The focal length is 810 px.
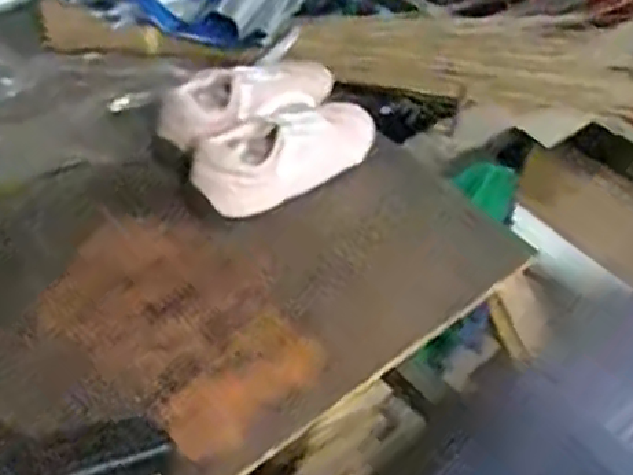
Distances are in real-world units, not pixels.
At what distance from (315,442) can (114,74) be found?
0.580 meters

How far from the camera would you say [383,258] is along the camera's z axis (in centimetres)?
84.4

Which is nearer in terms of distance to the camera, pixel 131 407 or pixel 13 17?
pixel 131 407

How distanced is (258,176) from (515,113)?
41.9 cm

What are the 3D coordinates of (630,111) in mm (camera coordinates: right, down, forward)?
(463, -185, 1211)

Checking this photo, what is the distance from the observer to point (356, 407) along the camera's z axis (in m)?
1.184

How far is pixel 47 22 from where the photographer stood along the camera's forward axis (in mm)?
1035

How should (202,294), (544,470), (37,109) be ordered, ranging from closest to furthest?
(544,470)
(202,294)
(37,109)

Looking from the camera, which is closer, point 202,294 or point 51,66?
point 202,294

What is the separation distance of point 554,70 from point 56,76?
0.711 m

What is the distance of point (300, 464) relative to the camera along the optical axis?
1.169 meters

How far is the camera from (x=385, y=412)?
123.5 cm

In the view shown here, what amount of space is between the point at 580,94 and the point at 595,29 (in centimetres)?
17.7

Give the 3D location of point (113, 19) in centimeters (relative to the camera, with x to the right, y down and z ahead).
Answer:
(-25.9, -27.7, 102.3)

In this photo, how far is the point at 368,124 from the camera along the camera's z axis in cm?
97.4

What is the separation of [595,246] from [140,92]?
3.960 feet

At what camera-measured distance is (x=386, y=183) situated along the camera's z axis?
0.896 m

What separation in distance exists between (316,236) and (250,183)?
8.9 cm

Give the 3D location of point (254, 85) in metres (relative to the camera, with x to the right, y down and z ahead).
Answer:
(-0.072, -0.176, 0.936)

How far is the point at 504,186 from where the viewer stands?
1.552 m

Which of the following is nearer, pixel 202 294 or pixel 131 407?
pixel 131 407

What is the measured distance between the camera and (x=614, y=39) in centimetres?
131.5

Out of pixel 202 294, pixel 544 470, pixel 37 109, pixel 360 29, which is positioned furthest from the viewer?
pixel 360 29
